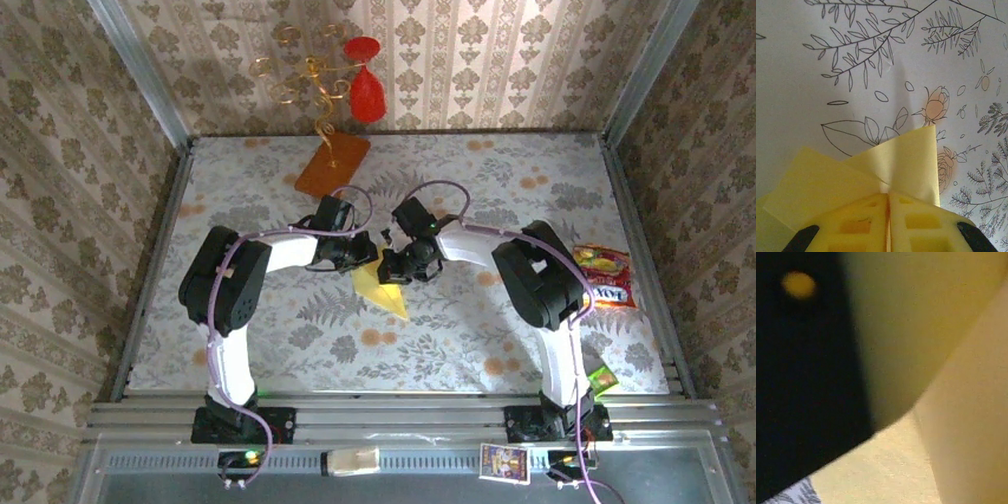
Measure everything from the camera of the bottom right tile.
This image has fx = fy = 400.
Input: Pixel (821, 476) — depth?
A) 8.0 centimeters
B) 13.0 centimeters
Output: B
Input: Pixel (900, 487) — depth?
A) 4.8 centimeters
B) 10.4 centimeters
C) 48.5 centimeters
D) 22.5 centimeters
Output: B
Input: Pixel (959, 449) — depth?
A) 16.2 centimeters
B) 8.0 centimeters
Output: B
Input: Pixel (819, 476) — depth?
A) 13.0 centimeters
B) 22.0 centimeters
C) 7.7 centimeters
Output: A
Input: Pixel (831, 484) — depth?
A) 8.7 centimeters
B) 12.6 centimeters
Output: B
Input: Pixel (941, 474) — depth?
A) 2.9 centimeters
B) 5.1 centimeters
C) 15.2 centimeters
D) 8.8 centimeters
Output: D
